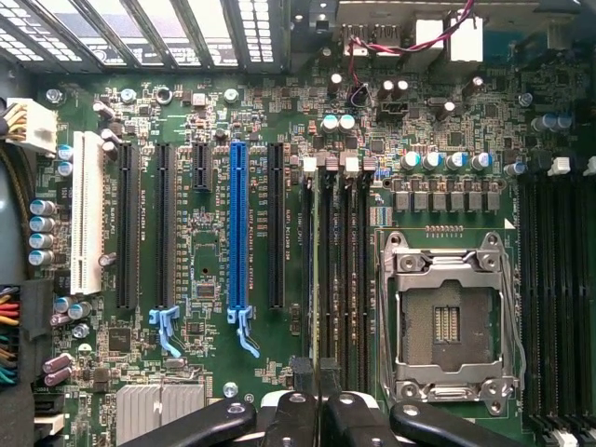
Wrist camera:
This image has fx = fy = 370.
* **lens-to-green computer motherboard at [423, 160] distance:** 8.2 inches
